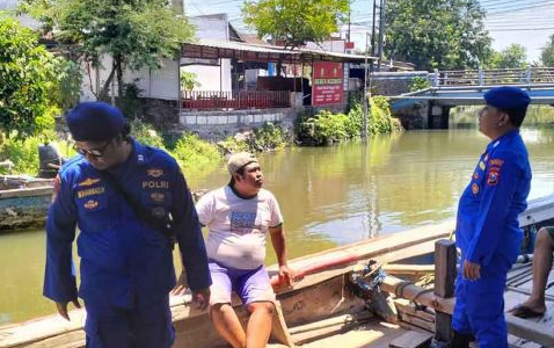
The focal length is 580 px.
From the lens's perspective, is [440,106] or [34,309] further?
[440,106]

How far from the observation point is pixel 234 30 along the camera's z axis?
99.5 ft

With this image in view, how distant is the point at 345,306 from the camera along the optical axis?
14.0 ft

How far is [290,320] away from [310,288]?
26 cm

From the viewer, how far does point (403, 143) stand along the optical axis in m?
25.2

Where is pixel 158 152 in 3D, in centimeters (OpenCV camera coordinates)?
(-49, -9, 236)

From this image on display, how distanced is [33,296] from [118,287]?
5.71 m

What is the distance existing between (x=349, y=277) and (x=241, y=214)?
1149mm

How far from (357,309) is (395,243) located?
82 cm

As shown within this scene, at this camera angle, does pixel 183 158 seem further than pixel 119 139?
Yes

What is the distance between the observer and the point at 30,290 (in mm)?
7421

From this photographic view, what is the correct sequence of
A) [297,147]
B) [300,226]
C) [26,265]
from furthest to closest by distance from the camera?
[297,147], [300,226], [26,265]

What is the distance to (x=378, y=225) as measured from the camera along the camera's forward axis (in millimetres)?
10974

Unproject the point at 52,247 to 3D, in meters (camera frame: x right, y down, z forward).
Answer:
(-0.91, 0.30, 2.32)

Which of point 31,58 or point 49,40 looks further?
point 49,40

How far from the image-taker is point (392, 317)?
4.11m

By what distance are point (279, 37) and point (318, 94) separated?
583 centimetres

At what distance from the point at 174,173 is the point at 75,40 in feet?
52.9

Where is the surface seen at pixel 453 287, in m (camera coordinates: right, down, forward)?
(1.09, 0.70, 3.56)

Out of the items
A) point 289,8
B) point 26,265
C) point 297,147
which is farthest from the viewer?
point 289,8

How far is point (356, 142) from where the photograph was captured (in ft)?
80.9

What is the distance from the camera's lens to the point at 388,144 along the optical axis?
80.5 ft

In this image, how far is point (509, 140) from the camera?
285 cm
